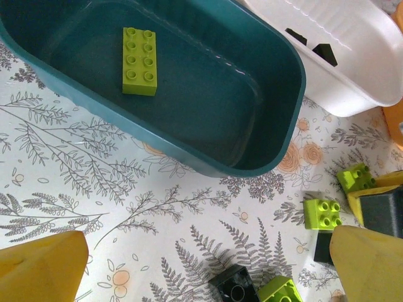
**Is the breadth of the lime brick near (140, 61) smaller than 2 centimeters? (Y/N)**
N

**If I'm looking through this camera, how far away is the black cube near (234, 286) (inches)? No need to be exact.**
8 inches

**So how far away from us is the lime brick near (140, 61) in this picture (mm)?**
233 millimeters

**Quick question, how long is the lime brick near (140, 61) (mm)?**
66 millimeters

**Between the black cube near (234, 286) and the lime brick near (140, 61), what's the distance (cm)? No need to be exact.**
22 centimeters

